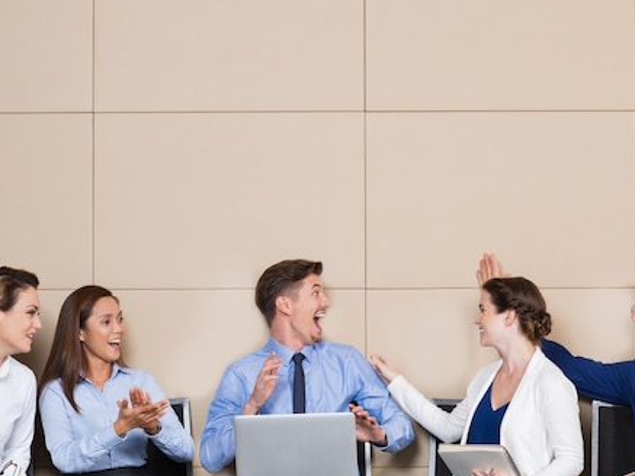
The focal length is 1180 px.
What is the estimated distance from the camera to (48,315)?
508 cm

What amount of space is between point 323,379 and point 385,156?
101 cm

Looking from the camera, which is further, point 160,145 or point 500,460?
point 160,145

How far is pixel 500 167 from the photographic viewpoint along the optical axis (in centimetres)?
511

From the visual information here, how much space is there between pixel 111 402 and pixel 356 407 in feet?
3.20

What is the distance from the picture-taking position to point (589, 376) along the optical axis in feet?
15.8

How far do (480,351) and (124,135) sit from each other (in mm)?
1799

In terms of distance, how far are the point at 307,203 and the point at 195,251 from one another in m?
0.52

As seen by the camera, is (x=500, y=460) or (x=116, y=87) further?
(x=116, y=87)

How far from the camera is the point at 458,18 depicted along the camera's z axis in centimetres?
515

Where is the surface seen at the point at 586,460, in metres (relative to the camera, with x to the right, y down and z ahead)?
(1.12, 0.93, 4.93)

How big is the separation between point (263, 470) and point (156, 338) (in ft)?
3.26

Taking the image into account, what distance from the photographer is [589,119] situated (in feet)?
16.8

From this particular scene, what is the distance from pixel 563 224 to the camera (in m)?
5.09

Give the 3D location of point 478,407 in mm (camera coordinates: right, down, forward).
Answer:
(620, 651, 4536)

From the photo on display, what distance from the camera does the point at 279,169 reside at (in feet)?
16.8

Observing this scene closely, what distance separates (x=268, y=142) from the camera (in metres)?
5.12

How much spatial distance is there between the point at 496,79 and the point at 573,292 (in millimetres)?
980

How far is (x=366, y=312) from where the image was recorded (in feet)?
16.7

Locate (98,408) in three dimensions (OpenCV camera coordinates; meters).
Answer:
(-0.87, 0.67, 4.66)

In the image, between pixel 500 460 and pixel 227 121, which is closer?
pixel 500 460
